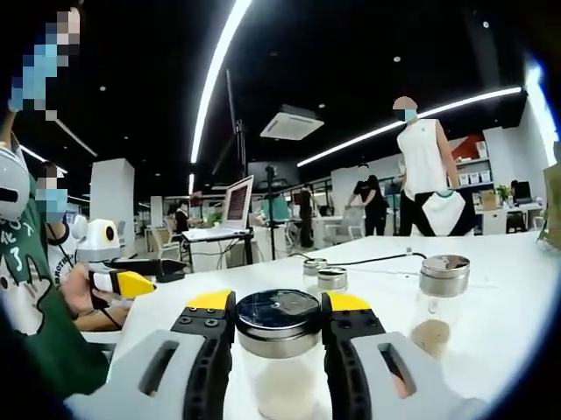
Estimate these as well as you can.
Input: Of point (x=127, y=265) and point (x=201, y=312), which lies nearer to the camera?
Output: Point (x=201, y=312)
Input: What's the range from the camera to point (x=312, y=113)? Give it in cm.
Output: 289.3 cm
Input: distance camera point (x=398, y=78)
Give it in cm.
Output: 178.5 cm
Input: What's the depth of point (x=398, y=86) in this frame? Give it in cm.
Output: 196.8 cm
Input: What distance separates point (x=327, y=274) from the camera? Give it in cm.
Output: 24.5 cm
